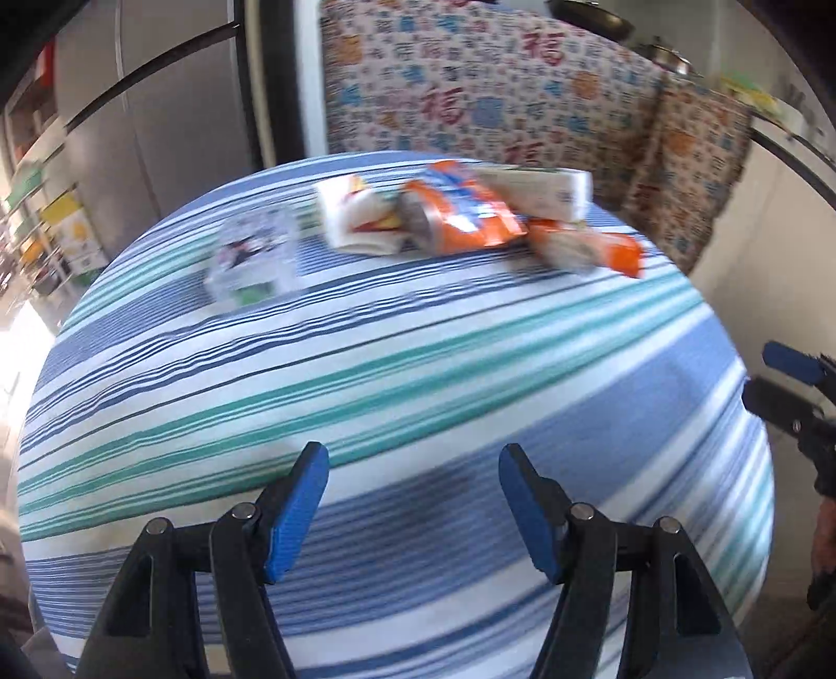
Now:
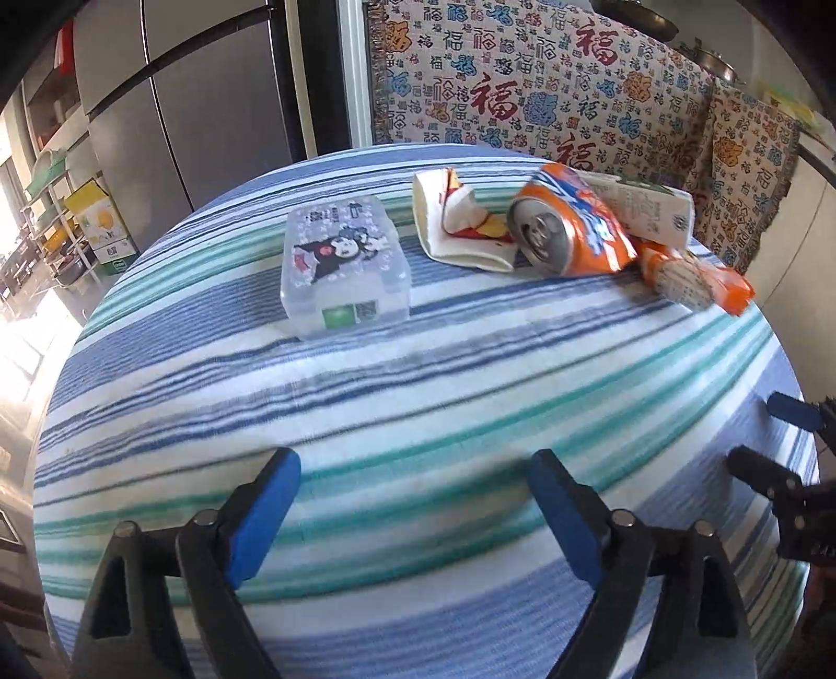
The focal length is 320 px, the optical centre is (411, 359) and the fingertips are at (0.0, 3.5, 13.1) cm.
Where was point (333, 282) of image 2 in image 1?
[241, 269]
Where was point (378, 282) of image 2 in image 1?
[271, 267]
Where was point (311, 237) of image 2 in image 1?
[235, 238]
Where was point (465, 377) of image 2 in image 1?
[339, 335]
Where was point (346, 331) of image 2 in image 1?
[257, 308]
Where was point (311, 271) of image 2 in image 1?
[229, 263]
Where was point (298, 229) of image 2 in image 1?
[227, 233]
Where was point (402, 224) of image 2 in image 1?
[317, 225]
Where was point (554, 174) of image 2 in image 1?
[443, 169]
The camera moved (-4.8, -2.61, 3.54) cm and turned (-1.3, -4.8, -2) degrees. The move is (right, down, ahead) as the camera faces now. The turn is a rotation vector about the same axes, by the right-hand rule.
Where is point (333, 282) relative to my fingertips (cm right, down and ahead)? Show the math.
Match in image 1: (241, 269)
Lens distortion: too large to triangulate
Depth ≈ 13.2 cm
Right of the camera ≈ -3.4 cm
Down from the camera ≈ -3.3 cm
From the fingertips = (right, down, depth) - fingertips = (-3.4, -3.3, 13.2) - (0.0, 3.5, 13.1) = (-3.4, -6.8, 0.1) cm
If I closed now, would that point be between the fingertips? no
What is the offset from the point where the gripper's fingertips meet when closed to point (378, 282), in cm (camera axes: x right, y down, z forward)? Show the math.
Match in image 1: (271, 267)
Lens distortion: too large to triangulate
Depth ≈ 13.6 cm
Right of the camera ≈ -1.5 cm
Down from the camera ≈ -3.4 cm
From the fingertips = (right, down, depth) - fingertips = (-1.5, -3.4, 13.6) - (0.0, 3.5, 13.1) = (-1.5, -6.9, 0.5) cm
If I closed now, would that point be between the fingertips? no
